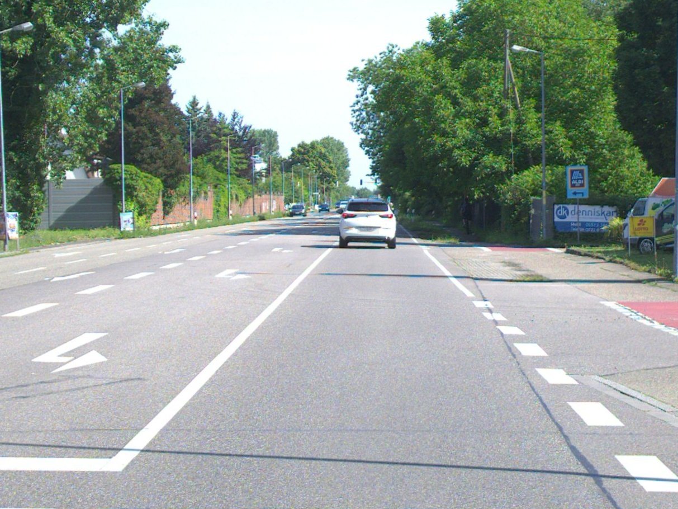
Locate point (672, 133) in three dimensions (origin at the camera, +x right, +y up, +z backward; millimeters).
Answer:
(11815, 4260, -67536)

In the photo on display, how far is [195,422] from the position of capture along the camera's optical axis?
42.6 feet

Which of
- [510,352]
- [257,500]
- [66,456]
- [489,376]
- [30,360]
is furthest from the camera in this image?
[510,352]

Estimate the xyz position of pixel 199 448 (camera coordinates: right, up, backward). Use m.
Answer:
(-0.85, -1.17, -11.71)

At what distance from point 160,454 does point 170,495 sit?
1433 mm

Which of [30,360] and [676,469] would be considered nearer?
[676,469]

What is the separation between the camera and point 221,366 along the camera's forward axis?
17.3 meters

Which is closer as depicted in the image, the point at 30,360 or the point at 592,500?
the point at 592,500

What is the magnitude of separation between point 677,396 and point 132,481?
5971 millimetres

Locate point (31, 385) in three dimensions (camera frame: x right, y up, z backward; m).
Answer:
(-2.48, -1.04, -15.52)

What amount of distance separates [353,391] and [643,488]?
4.96 meters

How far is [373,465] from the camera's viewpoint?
11004mm

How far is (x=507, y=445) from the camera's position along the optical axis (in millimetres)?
12015

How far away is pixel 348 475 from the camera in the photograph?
1060 cm

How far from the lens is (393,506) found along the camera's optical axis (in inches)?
375

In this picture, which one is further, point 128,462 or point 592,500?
point 128,462

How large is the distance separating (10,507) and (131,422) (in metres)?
3.60

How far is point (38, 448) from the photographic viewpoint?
456 inches

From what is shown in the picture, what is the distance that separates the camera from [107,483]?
10273mm

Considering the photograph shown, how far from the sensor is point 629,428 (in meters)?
12.9

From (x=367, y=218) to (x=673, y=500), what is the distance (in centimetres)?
5078

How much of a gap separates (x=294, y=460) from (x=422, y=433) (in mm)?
1441

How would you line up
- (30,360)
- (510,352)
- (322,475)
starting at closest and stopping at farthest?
(322,475)
(30,360)
(510,352)
